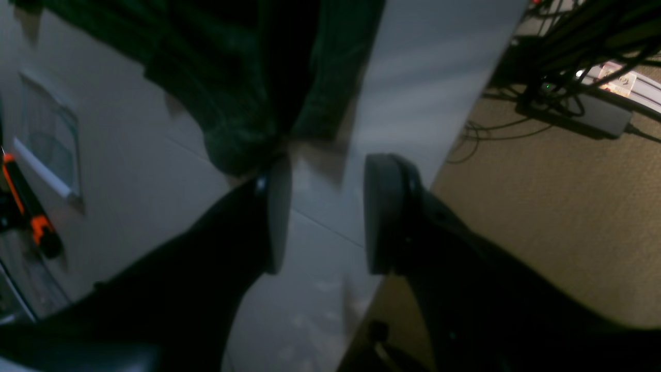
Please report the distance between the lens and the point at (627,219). It's 67.6 centimetres away.
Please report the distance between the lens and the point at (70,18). It's 22.8 centimetres away.
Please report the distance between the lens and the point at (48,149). It's 29.7 centimetres away.
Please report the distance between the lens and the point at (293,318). It's 21.7 centimetres away.
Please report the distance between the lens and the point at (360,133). It's 15.4 centimetres away.
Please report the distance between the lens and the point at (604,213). It's 69.3 centimetres away.
